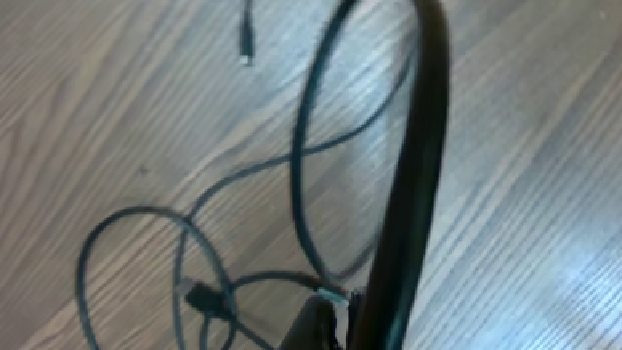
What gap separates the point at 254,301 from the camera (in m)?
0.42

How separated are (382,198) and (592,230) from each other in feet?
0.56

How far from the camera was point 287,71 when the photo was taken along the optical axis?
0.40m

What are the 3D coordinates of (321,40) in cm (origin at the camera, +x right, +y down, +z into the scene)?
(0.8, -10.3, 39.7)

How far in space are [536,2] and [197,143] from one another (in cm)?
28.6

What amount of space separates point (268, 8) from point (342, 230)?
0.591 ft

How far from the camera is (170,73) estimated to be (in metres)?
0.40

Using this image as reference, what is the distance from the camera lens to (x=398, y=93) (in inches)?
15.71

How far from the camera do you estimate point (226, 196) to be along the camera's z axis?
1.347 feet

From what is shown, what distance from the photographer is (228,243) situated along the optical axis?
0.41 metres

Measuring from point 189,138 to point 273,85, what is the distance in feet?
0.25

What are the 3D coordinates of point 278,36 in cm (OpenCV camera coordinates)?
(-2.5, -10.7, 39.8)

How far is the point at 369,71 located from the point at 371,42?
0.02 metres

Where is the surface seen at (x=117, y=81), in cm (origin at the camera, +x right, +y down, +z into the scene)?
(-14.7, -7.2, 40.5)

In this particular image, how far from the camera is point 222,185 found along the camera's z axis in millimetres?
410

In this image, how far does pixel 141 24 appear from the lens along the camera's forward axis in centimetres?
40.0

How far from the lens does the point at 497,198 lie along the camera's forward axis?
0.40m

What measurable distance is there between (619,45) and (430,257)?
0.740ft
